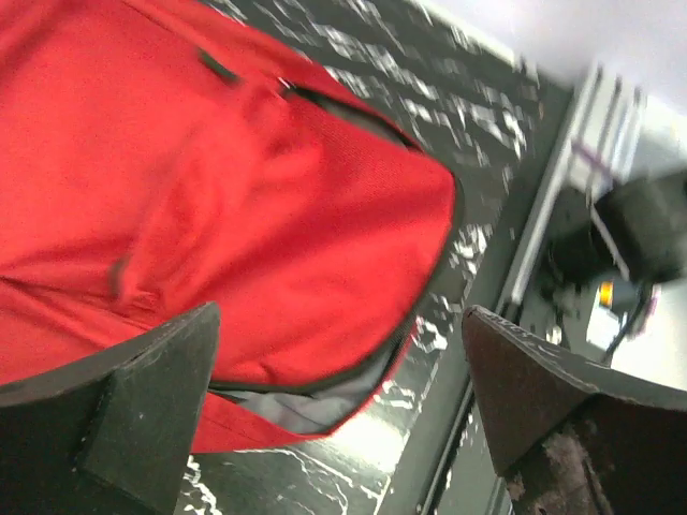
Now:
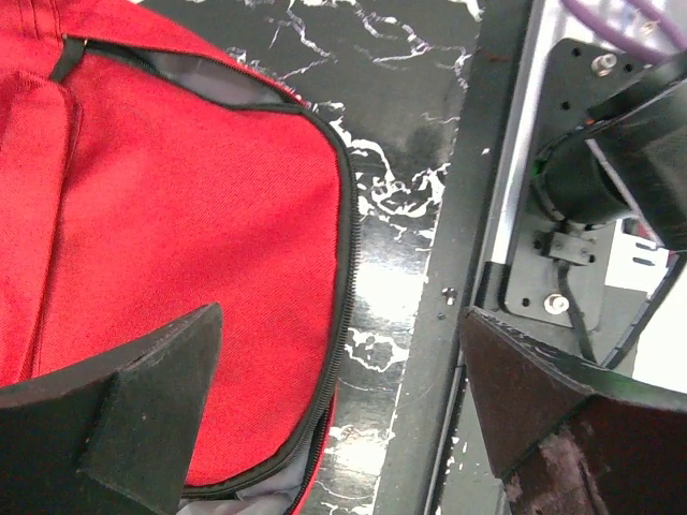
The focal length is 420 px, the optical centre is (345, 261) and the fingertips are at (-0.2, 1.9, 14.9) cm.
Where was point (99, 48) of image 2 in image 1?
[297, 93]
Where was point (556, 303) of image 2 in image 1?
[553, 336]
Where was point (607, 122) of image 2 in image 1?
[604, 200]
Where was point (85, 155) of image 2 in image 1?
[282, 143]
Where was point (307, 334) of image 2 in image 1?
[411, 271]
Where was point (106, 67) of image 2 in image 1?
[302, 103]
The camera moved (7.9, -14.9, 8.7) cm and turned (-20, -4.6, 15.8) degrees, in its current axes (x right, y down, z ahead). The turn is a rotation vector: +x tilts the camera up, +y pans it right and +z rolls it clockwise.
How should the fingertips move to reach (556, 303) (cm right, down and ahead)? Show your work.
Match in image 1: (553, 336)
Lens distortion: small
Corrected for the turn = (553, 336) rotated by (20, 4.6, -15.8) degrees = (595, 121)
Shift in y = 121 − 303 = -182 px
Pixels from centre = 121 − 261 = -140 px
Depth = (focal length × move down − pixels from centre × move ahead) / shift = (420 × (-14.9) − (-140) × 8.7) / (-182) = (-6258 − (-1218)) / (-182) = -5040 / (-182) = 27.7 cm
Right of the camera ≈ 14.1 cm
Down from the camera ≈ 2.8 cm
Offset = (right, down, depth) − fingertips = (14.1, 2.8, 27.7) − (-0.2, 1.9, 14.9) = (14.3, 0.9, 12.8) cm
Is that point where the fingertips would close? no
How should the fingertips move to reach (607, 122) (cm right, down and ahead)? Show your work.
Match in image 1: (604, 200)
Lens distortion: small
Corrected for the turn = (604, 200) rotated by (20, 4.6, -15.8) degrees = (645, -67)
Shift in y = -67 − 122 = -189 px
Pixels from centre = -67 − 261 = -328 px
Depth = (focal length × move down − pixels from centre × move ahead) / shift = (420 × (-14.9) − (-328) × 8.7) / (-189) = (-6258 − (-2853.6)) / (-189) = -3404.4 / (-189) = 18.0 cm
Right of the camera ≈ 11.4 cm
Down from the camera ≈ -6.0 cm
Offset = (right, down, depth) − fingertips = (11.4, -6.0, 18.0) − (-0.2, 1.9, 14.9) = (11.6, -7.9, 3.1) cm
Is that point where the fingertips would close? no
